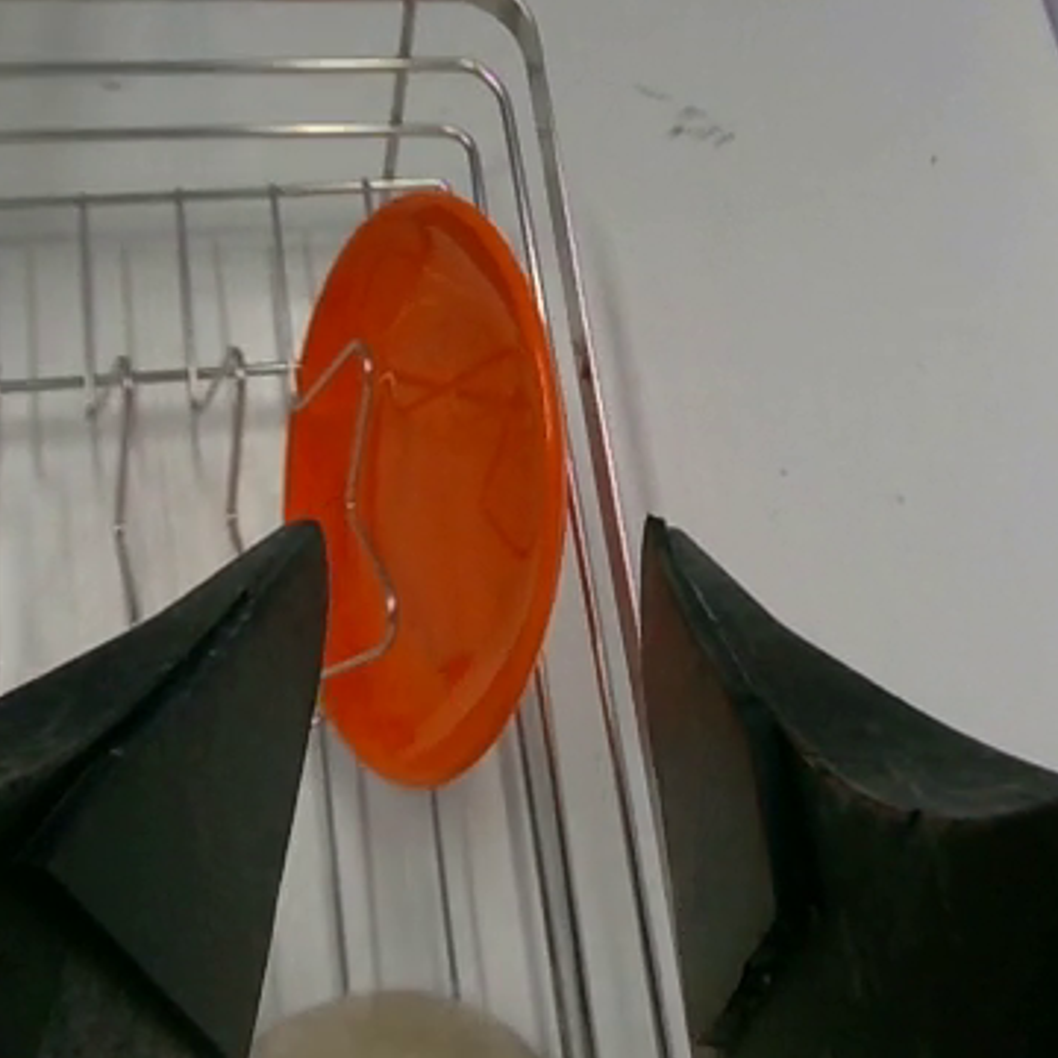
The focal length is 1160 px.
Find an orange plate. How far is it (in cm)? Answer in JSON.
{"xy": [427, 289], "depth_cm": 28.7}
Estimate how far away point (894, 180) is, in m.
0.455
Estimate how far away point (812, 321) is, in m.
0.430
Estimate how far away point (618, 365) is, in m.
0.410
